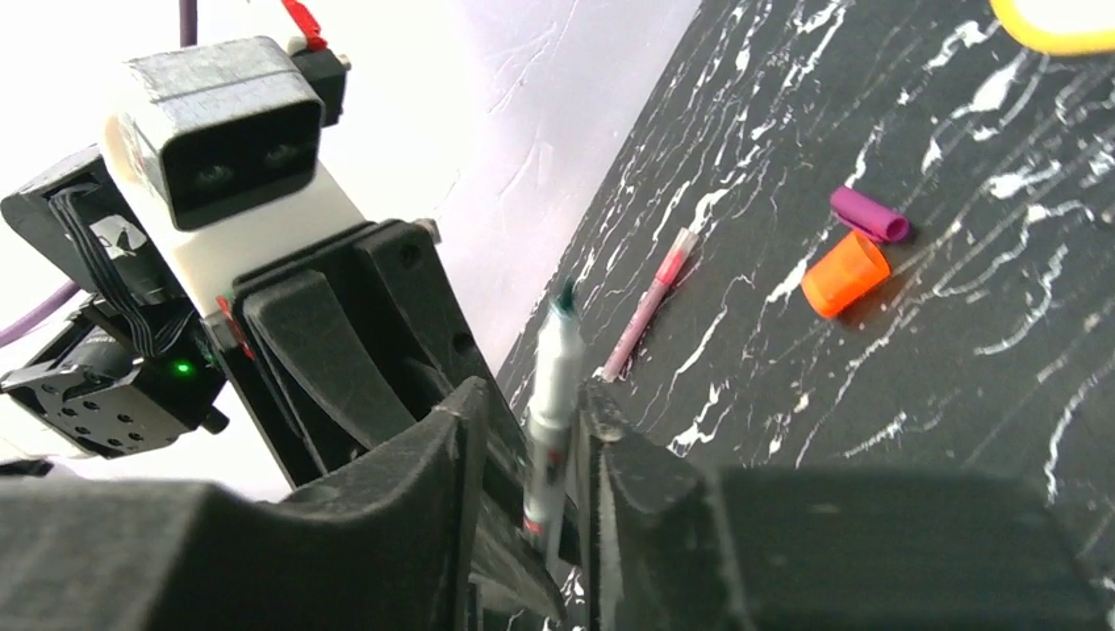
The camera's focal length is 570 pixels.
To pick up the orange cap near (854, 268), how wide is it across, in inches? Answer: 0.9 in
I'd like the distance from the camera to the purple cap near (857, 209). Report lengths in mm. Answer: 246 mm
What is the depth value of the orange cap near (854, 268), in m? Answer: 0.231 m
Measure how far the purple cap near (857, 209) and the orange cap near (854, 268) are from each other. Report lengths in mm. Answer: 32 mm
